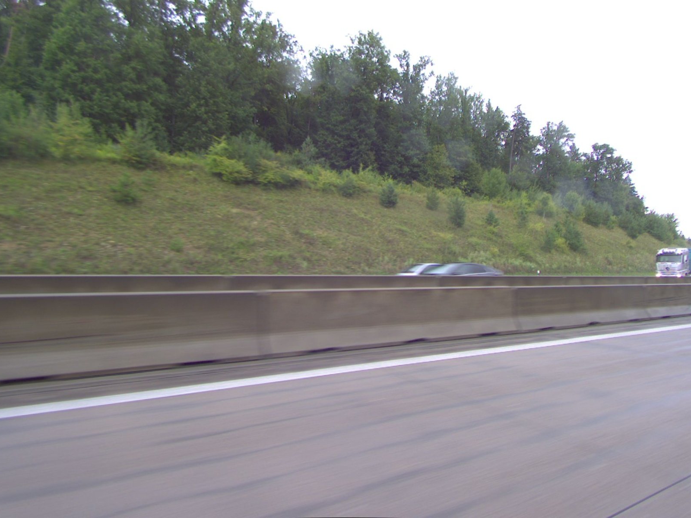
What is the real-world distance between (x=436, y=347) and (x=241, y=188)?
33420 millimetres

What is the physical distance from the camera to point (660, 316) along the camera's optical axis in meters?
9.62

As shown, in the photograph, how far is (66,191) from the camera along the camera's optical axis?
2982 centimetres

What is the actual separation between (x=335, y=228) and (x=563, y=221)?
3763 centimetres

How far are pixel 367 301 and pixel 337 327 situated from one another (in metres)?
0.76

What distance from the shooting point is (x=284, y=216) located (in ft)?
121

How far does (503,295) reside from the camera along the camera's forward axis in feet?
31.7

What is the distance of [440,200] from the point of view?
55.1 meters

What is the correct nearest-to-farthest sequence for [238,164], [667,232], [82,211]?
1. [667,232]
2. [82,211]
3. [238,164]

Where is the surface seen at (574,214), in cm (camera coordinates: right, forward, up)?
(3866, 7125, 723)

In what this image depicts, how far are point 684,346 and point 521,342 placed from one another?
2.89 metres

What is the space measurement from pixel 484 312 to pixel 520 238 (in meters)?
42.7

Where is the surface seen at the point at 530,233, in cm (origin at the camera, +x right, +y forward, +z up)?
(2462, 5609, 325)

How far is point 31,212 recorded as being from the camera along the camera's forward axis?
26815 mm

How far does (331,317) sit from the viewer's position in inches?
290

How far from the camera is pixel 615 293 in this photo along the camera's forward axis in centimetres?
1010

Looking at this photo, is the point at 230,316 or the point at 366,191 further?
the point at 366,191

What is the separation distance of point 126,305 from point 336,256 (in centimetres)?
2898

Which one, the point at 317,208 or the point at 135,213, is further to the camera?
the point at 317,208

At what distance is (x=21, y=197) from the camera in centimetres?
2783

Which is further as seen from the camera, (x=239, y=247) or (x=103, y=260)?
(x=239, y=247)

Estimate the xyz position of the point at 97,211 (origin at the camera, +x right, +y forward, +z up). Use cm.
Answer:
(-1694, 2933, 314)

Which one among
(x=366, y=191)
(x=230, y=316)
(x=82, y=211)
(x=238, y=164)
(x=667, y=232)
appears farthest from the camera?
(x=366, y=191)
